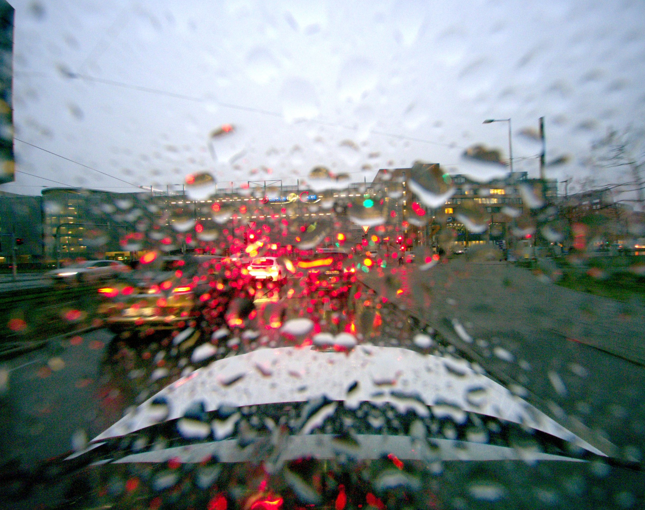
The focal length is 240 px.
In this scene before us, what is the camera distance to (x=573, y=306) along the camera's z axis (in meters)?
5.58

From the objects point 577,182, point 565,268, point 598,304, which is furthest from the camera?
point 565,268

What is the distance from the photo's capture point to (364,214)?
842 inches

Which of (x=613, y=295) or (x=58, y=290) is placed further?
(x=58, y=290)

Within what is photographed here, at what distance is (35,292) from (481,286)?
19.5m

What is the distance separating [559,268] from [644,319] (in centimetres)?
1180

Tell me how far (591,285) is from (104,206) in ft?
354

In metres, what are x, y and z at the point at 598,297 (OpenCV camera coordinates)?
(6.93, 1.10, 6.17)

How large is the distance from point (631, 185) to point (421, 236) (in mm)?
50110

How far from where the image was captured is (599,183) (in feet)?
32.6

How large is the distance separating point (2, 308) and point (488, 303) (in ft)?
47.0

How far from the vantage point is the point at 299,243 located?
76.3 meters

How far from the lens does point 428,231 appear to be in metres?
38.3

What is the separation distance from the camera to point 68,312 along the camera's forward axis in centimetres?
640

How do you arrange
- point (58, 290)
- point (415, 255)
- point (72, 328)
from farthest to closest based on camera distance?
point (415, 255), point (58, 290), point (72, 328)

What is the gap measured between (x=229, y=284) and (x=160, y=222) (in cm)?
8833

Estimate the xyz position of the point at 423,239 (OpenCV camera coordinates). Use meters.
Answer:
(22.87, -3.17, 57.35)

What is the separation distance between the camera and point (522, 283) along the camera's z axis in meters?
8.87

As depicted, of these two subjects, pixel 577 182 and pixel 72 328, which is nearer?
pixel 72 328

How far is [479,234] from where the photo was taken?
40.2 meters

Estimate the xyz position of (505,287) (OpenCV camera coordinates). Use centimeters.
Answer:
(620, 115, 838)

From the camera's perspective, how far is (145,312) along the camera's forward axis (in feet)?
13.9

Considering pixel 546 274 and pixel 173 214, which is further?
pixel 173 214
